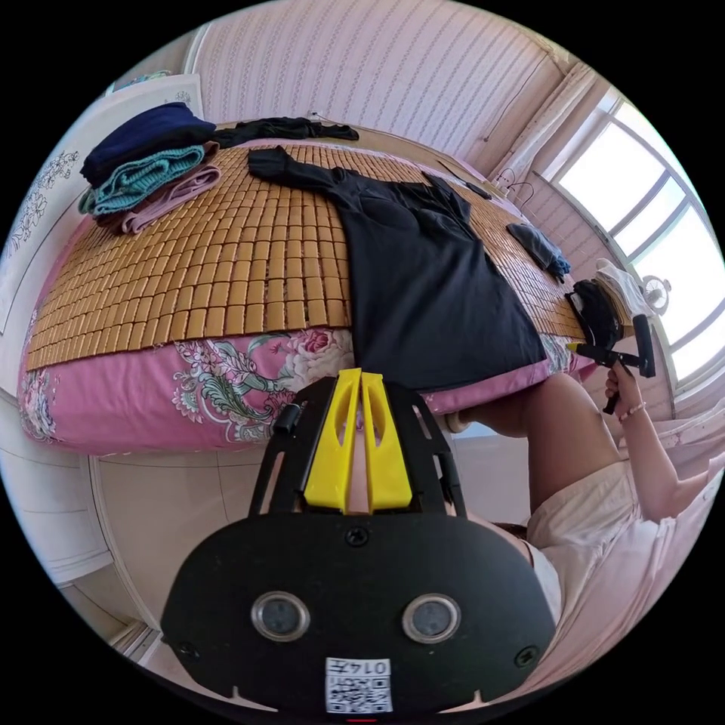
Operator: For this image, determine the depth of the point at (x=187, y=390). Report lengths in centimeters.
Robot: The point at (x=187, y=390) sits about 17.7 centimeters away.
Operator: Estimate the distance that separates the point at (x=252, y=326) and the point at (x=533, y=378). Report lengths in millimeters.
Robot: Estimated: 517 millimeters.
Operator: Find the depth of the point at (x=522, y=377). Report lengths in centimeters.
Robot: 35.4 centimeters, roughly.
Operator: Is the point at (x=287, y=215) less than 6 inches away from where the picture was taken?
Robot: No
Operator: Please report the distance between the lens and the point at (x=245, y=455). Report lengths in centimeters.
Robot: It's roughly 59.8 centimeters from the lens.
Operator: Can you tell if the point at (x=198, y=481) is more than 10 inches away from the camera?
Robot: Yes
